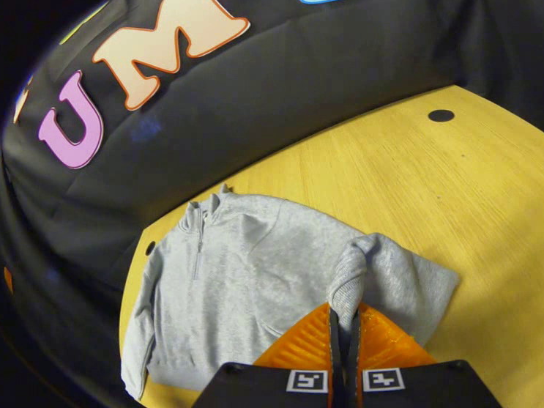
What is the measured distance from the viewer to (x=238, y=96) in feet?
1.620

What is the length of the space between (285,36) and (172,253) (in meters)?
0.617

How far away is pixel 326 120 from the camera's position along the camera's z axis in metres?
0.529

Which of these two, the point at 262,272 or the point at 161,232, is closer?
the point at 262,272

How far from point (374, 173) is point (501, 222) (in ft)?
0.721

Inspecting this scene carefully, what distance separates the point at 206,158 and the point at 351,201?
16.86 inches

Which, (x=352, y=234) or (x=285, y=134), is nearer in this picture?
(x=352, y=234)

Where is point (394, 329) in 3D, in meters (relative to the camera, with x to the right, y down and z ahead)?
(0.056, 0.073, 0.091)

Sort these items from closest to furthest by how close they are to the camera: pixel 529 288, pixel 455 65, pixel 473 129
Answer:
pixel 529 288 < pixel 473 129 < pixel 455 65

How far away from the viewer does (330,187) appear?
39.2 cm

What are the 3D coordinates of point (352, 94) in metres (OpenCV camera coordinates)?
(0.169, -0.296, 0.473)

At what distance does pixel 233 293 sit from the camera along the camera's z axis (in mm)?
343

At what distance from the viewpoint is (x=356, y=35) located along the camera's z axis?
0.368 meters

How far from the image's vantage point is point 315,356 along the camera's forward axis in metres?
0.080

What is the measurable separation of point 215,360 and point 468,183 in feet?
1.566

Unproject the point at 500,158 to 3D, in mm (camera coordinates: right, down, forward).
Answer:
(336, -86, 223)

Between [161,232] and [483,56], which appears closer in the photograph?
[483,56]

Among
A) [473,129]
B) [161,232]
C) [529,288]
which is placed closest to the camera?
[529,288]

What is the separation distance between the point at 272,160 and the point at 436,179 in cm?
39.7

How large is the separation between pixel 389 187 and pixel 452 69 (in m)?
0.460

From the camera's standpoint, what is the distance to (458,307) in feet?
0.510

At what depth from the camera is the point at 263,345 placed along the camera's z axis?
256mm

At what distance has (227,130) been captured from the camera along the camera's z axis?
557 mm
